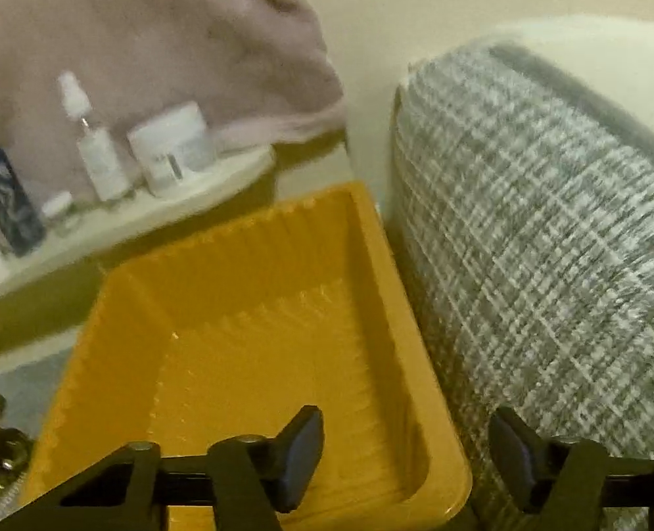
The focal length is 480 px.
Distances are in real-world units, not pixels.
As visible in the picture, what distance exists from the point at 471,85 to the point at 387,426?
0.590 ft

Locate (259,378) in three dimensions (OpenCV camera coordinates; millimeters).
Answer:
(-44, 71, 307)

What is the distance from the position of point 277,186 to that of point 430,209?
0.232m

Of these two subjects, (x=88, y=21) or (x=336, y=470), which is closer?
(x=336, y=470)

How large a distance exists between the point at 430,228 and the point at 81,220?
333mm

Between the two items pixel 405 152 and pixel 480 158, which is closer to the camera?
pixel 480 158

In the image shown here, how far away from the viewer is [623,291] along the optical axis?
0.134 meters

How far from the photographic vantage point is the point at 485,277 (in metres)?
0.190

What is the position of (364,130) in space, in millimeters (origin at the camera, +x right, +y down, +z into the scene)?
(33, -129, 455)

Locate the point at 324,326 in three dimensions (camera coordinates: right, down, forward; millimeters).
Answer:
(-2, 40, 327)

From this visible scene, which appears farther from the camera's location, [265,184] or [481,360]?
[265,184]

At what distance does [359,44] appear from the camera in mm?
412

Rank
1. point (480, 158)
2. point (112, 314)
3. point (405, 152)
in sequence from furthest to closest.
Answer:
1. point (112, 314)
2. point (405, 152)
3. point (480, 158)

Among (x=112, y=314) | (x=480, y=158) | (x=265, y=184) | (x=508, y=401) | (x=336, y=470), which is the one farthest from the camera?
(x=265, y=184)

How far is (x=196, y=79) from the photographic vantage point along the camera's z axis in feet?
1.250

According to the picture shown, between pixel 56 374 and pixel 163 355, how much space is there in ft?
0.452

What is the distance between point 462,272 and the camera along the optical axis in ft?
0.674

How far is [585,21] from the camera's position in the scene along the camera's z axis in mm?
300

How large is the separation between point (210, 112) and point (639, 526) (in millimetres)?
403

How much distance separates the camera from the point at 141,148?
357mm

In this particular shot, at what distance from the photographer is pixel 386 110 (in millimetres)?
447

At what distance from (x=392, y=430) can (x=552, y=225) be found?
5.07 inches

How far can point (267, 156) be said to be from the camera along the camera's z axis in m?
0.383
